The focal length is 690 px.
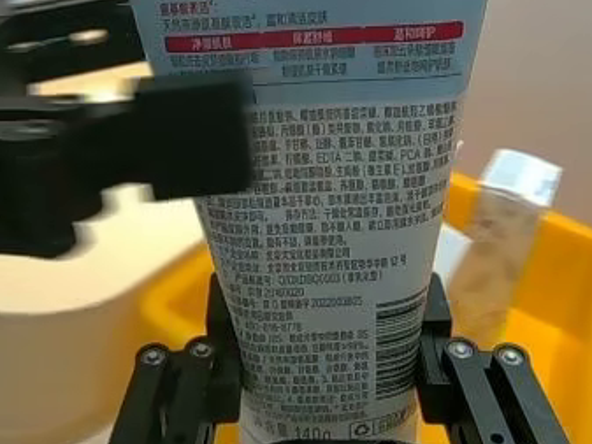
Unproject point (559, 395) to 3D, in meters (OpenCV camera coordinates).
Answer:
(0.132, 0.087, 0.355)

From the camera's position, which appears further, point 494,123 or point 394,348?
point 494,123

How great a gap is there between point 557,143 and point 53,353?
0.349m

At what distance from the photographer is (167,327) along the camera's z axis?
0.266m

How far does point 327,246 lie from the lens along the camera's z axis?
0.139 metres

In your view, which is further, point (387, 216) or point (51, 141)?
point (387, 216)

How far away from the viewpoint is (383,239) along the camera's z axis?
13.8 cm

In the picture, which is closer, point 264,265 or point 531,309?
point 264,265

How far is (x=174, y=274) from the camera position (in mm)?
289

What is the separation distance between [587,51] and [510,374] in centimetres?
34.5

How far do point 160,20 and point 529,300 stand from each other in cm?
38.3

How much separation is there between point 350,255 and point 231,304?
29 millimetres

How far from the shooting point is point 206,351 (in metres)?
0.154

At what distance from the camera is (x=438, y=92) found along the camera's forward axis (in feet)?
0.391

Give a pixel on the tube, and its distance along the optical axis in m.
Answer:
(308, 88), 0.117 m

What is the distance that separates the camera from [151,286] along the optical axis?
0.912 ft

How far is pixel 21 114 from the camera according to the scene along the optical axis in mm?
104

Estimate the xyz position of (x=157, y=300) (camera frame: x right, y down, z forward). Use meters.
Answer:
(-0.055, 0.031, 0.275)
